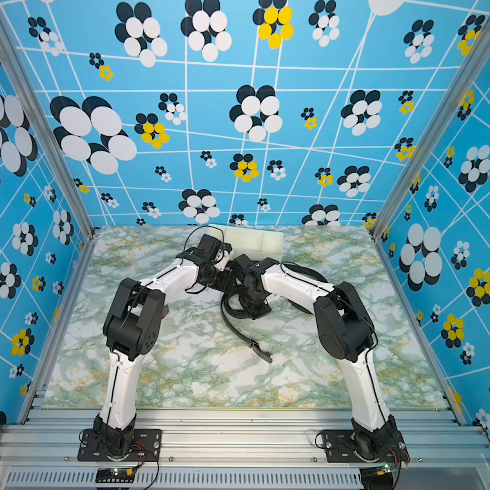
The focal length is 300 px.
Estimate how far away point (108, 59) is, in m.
0.809
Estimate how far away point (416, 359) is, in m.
0.893
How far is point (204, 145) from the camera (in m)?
0.982
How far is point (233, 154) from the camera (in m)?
1.015
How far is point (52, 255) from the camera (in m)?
1.011
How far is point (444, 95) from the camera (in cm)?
85.8
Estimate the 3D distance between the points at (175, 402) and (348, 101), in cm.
99.0
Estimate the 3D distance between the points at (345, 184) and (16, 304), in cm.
113.2
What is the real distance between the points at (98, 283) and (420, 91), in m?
1.168
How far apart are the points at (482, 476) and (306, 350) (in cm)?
47.5
